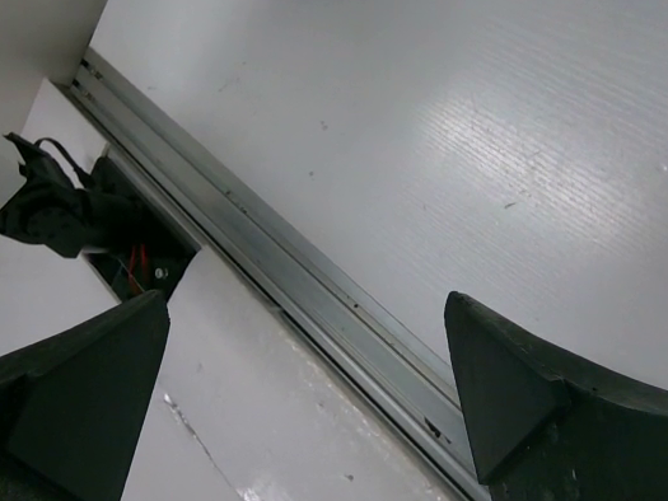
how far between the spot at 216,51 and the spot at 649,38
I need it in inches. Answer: 14.3 inches
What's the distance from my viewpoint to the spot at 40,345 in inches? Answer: 3.9 inches
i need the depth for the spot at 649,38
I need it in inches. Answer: 11.1 inches
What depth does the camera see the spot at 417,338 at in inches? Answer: 13.8 inches
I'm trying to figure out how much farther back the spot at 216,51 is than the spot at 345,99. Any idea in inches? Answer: 3.4 inches
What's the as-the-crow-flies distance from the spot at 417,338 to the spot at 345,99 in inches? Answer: 7.6 inches
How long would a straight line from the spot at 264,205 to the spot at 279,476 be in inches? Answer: 8.8 inches
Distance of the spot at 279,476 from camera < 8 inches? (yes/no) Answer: no
